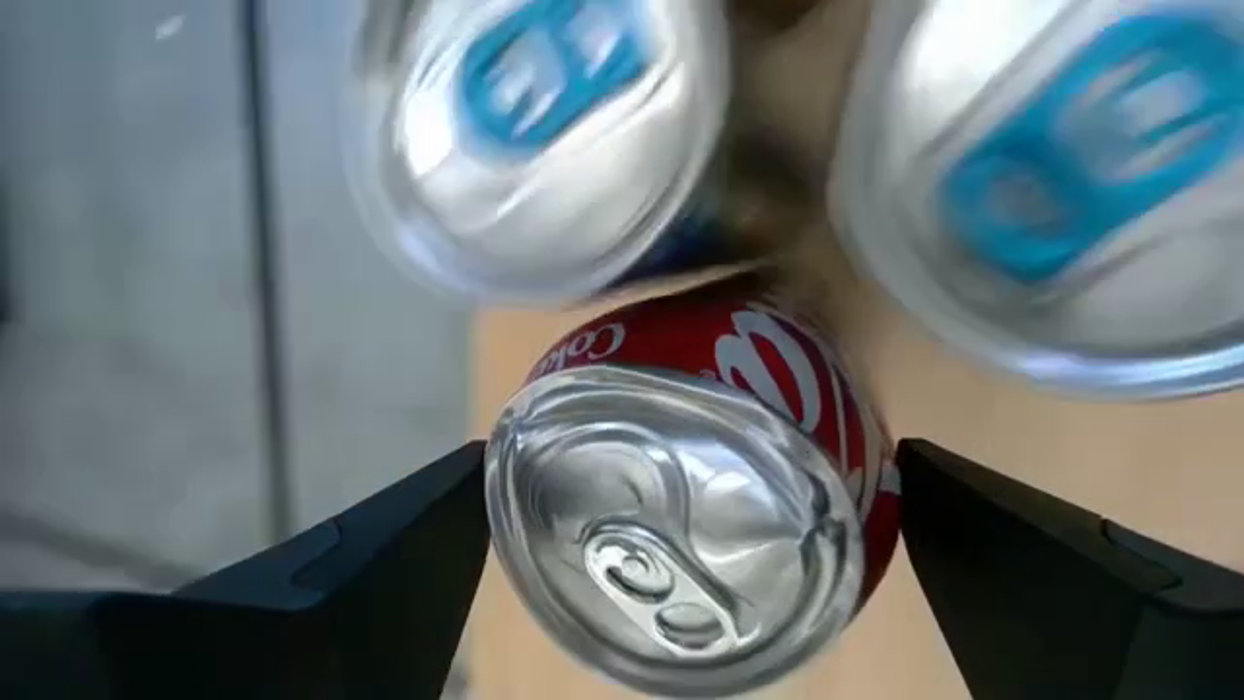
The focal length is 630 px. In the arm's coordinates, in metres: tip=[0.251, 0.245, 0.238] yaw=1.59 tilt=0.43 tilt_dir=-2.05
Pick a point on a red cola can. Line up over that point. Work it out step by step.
Red cola can: pixel (685, 485)
Where the gripper would land: (685, 466)
Offset right in the picture ≈ 0.006 m
Offset up in the picture ≈ 0.005 m, after correcting for the viewing angle (in raw pixels, the point is below the landing spot)
Picture right, in the arm's axes = (cos(yaw), sin(yaw)) = (cos(1.59), sin(1.59)) = (-0.019, 1.000)
Picture up, in the arm's axes = (-sin(yaw), cos(yaw)) = (-1.000, -0.019)
Move = offset right * picture right + offset up * picture up = 0.006 * (-0.019, 1.000) + 0.005 * (-1.000, -0.019) = (-0.005, 0.006) m
New position = tip + move = (0.251, 0.245) + (-0.005, 0.006) = (0.246, 0.251) m
Length of the move = sqrt((-0.005)^2 + 0.006^2) = 0.008 m
Already lined up (within 0.02 m)? 0.008 < 0.02, so yes
